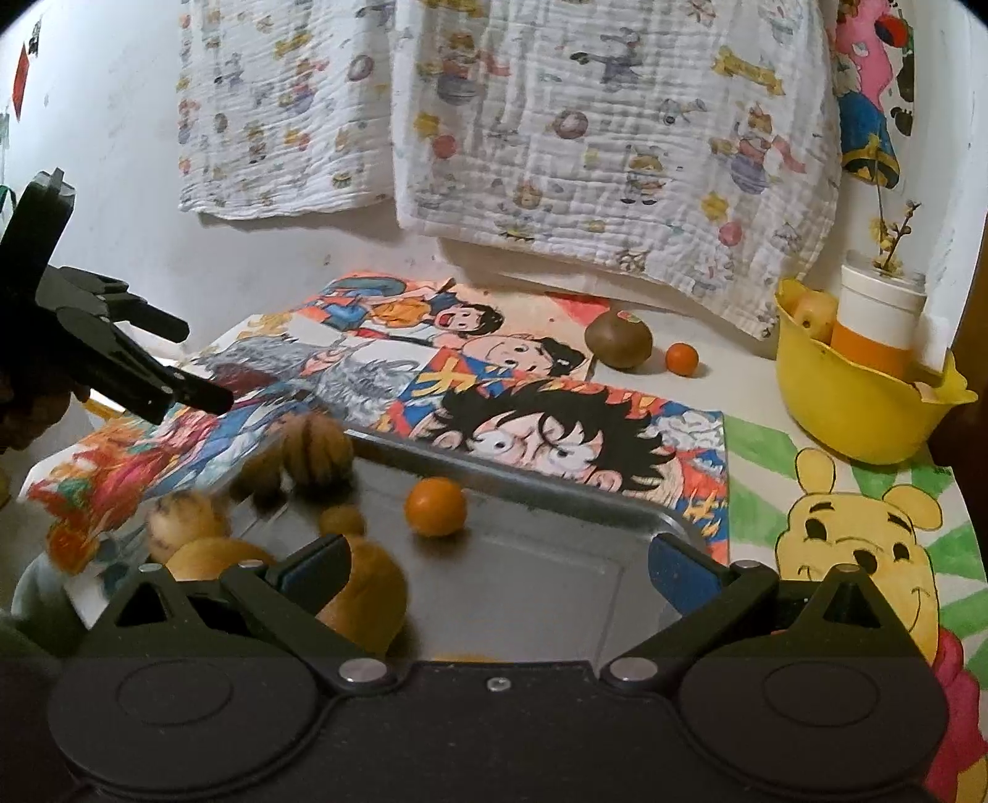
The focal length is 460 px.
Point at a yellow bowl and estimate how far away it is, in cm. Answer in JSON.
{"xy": [862, 414], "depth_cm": 27.5}
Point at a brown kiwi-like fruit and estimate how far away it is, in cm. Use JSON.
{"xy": [619, 338], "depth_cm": 41.3}
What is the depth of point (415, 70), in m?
0.363
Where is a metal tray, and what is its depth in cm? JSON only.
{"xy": [543, 575], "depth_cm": 24.2}
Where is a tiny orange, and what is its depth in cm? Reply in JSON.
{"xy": [437, 503], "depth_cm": 24.9}
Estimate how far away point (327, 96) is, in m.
0.452
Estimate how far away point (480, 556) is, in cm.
25.3
